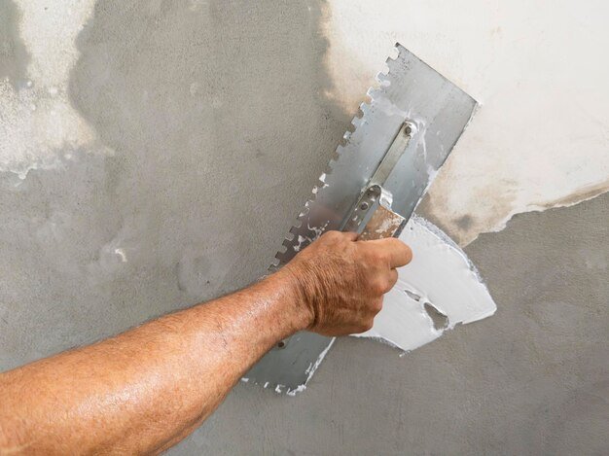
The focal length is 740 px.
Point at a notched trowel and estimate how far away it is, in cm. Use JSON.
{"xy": [373, 187], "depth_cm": 90.4}
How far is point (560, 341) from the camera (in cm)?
99.7
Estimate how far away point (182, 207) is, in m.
1.004
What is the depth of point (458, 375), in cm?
101.8
